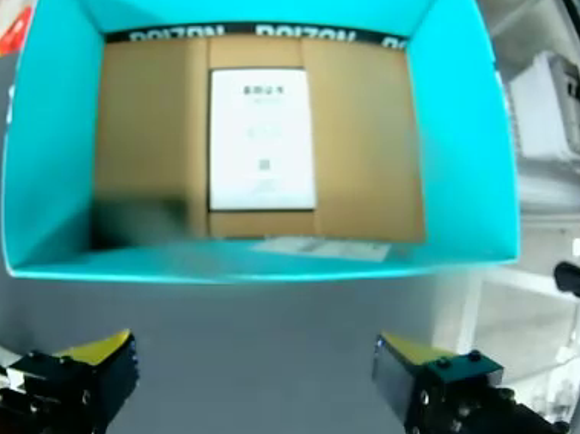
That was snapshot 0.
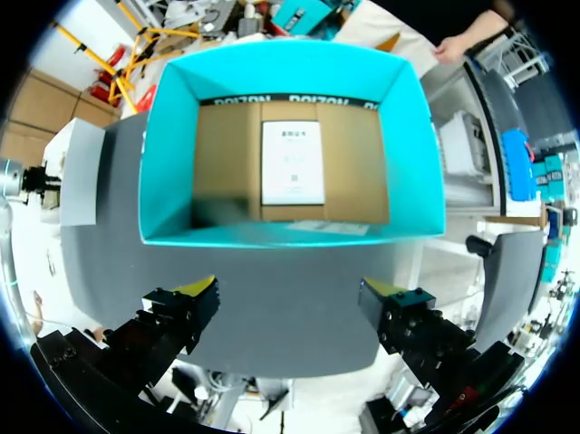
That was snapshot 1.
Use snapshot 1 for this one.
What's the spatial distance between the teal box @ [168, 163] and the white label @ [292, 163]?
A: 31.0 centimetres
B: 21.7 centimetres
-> B: 21.7 centimetres
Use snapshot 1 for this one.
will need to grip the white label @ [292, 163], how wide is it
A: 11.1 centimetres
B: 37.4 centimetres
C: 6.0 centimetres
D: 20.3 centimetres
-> A: 11.1 centimetres
